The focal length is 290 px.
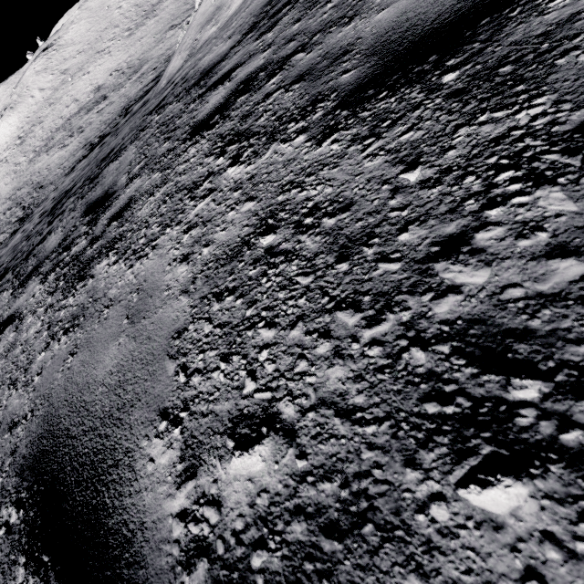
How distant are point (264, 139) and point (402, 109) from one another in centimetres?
95

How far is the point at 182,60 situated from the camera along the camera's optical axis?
728 cm

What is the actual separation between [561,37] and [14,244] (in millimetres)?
18920

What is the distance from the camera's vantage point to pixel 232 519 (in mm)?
744

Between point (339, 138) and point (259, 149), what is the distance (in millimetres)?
660

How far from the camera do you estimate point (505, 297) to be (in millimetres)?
647

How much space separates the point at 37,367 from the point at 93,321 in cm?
68

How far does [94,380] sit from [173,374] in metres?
0.70

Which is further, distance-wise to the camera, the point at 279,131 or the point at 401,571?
the point at 279,131

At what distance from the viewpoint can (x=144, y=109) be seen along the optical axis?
24.7 ft

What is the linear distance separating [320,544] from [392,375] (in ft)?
1.25

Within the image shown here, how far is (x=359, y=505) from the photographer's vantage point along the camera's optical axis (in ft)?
1.97

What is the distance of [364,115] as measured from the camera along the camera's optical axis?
134cm

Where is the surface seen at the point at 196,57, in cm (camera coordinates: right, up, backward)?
(-196, 481, -600)

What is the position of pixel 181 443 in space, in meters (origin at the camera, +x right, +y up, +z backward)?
(-0.37, -0.51, -0.98)

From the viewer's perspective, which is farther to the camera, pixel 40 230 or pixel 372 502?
pixel 40 230

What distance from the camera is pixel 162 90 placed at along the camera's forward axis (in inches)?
280

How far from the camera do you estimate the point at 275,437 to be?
0.79 meters

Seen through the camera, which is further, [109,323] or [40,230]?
[40,230]

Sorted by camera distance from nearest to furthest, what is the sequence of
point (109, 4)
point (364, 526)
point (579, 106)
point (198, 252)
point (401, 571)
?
point (401, 571) < point (364, 526) < point (579, 106) < point (198, 252) < point (109, 4)

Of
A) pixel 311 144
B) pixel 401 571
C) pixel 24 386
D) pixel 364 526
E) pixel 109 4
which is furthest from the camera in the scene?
pixel 109 4

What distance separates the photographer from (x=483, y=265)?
2.33 ft

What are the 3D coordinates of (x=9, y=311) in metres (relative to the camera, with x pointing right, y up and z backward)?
(-3.96, -0.28, -4.09)
